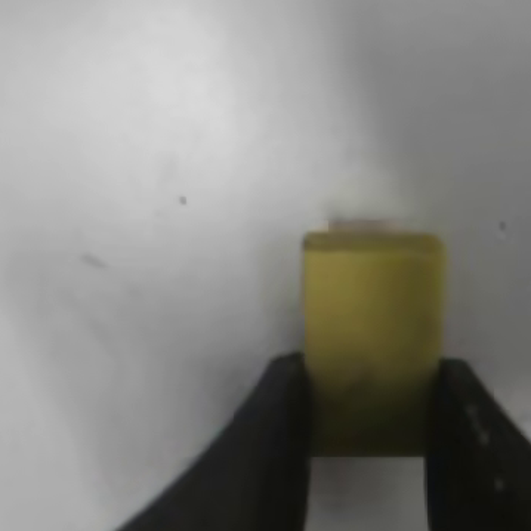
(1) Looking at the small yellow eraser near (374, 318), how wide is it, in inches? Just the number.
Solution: 0.9
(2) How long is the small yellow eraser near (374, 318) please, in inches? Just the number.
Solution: 1.5
